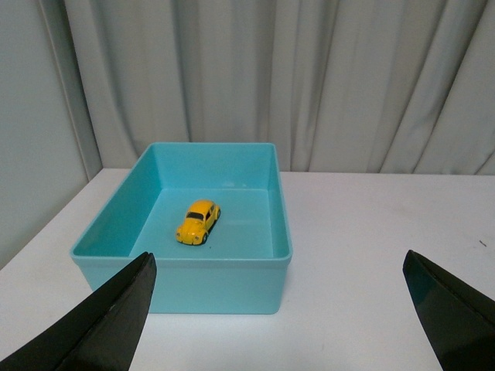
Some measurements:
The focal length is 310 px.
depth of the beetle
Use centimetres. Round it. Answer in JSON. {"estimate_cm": 47}
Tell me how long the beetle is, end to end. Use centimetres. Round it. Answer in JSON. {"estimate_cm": 8}
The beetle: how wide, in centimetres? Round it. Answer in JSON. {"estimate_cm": 4}
